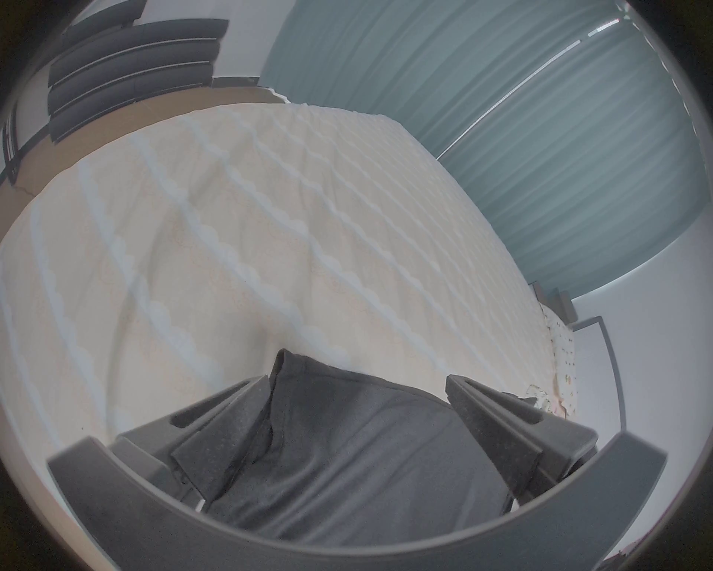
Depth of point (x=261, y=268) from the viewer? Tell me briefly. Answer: Approximately 167 mm.
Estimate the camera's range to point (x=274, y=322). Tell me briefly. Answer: Estimated at 153 mm.
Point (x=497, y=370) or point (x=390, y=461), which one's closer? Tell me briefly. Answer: point (x=390, y=461)
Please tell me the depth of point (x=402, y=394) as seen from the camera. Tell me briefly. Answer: 175 mm, roughly.
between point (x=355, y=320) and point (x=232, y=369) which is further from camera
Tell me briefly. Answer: point (x=355, y=320)
